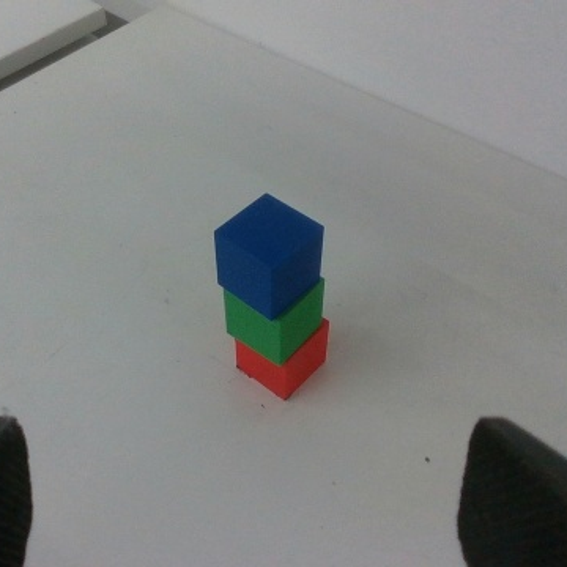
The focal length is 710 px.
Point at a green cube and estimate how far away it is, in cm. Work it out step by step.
Position in the image: (277, 336)
Edge pixels: (227, 330), (320, 319)
Apparent size = sqrt((320 - 227)**2 + (330 - 319)**2) = 94 px
Actual size ~ 6.8 cm
Distance from the camera = focal length * actual size / apparent size = 710 * 6.8 / 94 = 51.4 cm
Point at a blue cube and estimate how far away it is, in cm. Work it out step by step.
Position in the image: (266, 243)
Edge pixels: (224, 223), (312, 284)
Apparent size = sqrt((312 - 224)**2 + (284 - 223)**2) = 107 px
Actual size ~ 7.1 cm
Distance from the camera = focal length * actual size / apparent size = 710 * 7.1 / 107 = 47.1 cm
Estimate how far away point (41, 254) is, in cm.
64.9
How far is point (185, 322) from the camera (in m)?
0.589
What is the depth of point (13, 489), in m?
0.108
